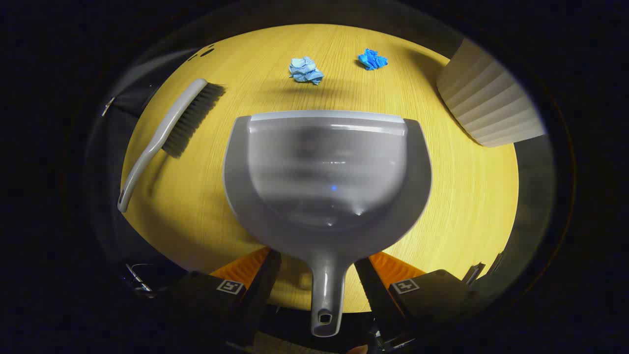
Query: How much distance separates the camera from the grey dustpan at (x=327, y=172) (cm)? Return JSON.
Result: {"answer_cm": 15.6}
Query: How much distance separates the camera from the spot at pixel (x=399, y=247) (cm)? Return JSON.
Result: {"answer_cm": 17.0}
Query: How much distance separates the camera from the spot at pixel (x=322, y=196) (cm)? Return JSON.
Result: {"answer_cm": 15.6}
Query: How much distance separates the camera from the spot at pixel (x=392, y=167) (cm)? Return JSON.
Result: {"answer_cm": 15.2}
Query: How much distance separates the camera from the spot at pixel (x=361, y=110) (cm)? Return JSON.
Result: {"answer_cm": 16.7}
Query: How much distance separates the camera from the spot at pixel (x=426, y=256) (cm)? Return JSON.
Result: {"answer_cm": 16.7}
